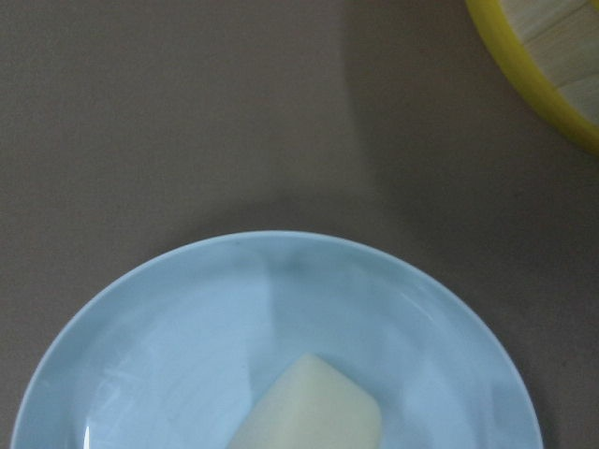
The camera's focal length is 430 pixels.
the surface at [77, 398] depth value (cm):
16
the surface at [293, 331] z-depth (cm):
16
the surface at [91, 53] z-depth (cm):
16
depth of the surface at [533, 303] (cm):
17
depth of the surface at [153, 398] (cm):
16
